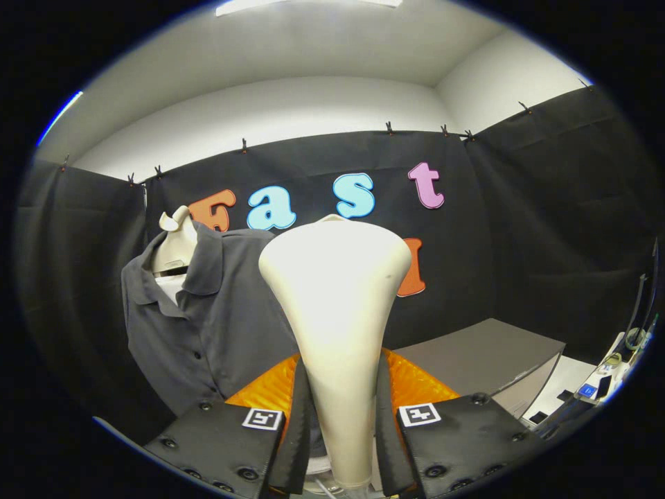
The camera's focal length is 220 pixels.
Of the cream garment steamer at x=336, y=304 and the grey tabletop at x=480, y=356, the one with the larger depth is the grey tabletop.
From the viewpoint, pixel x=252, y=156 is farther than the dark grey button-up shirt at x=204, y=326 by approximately 68.6 centimeters.
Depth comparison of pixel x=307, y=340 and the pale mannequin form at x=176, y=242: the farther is the pale mannequin form at x=176, y=242.
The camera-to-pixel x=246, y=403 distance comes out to 6.7 centimeters.
